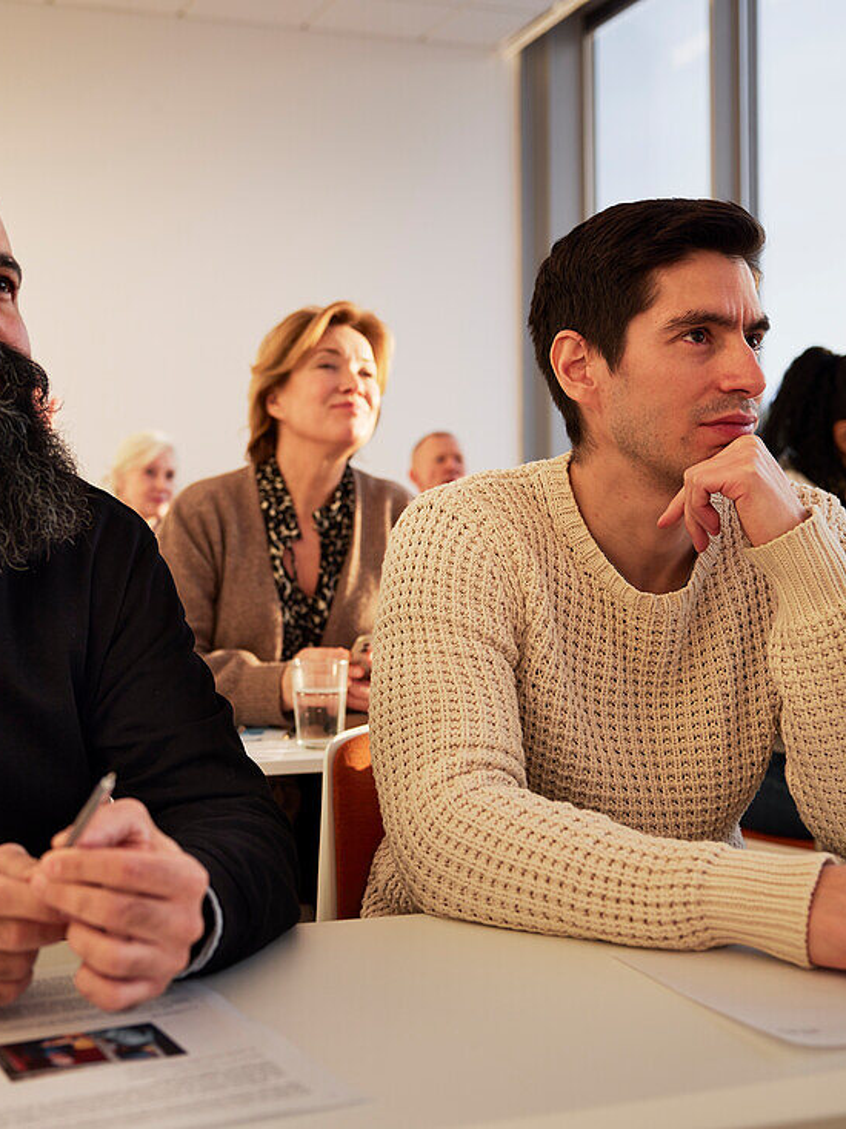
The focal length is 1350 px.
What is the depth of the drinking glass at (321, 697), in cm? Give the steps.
Endpoints: (318, 647), (315, 748)
Physical size ≈ 18.5 cm
Size in pixels = √((318 − 315)² + (748 − 647)²) = 101 px
Depth = focal length × physical size ÷ size in pixels = 1350 × 18.5 ÷ 101 = 247.3 cm
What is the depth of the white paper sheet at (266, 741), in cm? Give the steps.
Endpoints: (243, 744), (297, 742)
Physical size ≈ 10.1 cm
Size in pixels = √((297 − 243)² + (744 − 742)²) = 54 px
Depth = focal length × physical size ÷ size in pixels = 1350 × 10.1 ÷ 54 = 252.5 cm
